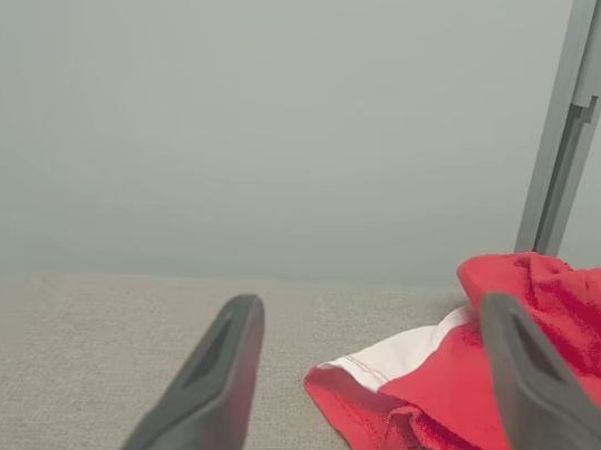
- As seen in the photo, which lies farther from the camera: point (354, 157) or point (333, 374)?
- Point (354, 157) is further away.
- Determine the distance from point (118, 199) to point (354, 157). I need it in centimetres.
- About 29.0 cm apart.
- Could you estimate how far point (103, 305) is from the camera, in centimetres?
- Maybe 40.9 cm.
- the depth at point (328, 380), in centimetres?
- Somewhere near 30.2 cm.
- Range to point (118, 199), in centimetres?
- Around 70.7 cm.
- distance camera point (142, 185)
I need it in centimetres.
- The camera is 69.9 cm from point (142, 185).
